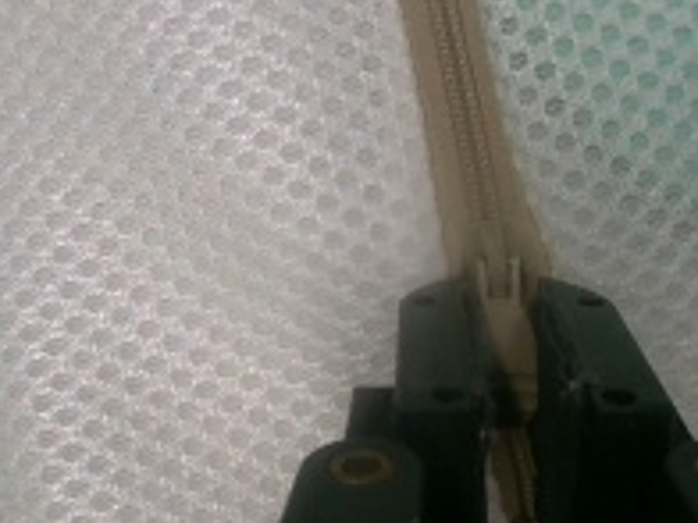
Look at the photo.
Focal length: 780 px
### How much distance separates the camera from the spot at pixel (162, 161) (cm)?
12.8 cm

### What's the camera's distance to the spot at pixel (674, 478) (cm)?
6.5 cm

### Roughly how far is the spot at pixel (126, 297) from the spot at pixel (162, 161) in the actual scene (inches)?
0.9 in

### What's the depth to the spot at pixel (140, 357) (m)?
0.123 m

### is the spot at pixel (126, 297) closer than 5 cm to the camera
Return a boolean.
False

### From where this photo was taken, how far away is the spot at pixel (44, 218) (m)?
0.128 m

